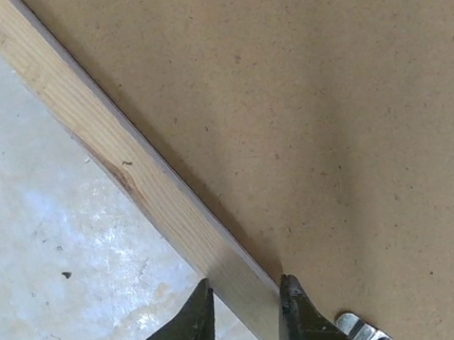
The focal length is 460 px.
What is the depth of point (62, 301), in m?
0.178
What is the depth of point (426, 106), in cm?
14.5
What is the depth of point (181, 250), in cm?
15.8
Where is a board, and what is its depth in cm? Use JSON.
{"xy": [448, 134], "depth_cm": 14.7}
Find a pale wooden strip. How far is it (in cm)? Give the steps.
Pixel: (111, 150)
Endpoints: (104, 165), (140, 133)
Size in the image = √((140 - 104)² + (165 - 133)²) = 48 px
Real size ≈ 1.6 cm
Depth = focal length · real size / size in the image = 460 · 1.6 / 48 = 15.3 cm
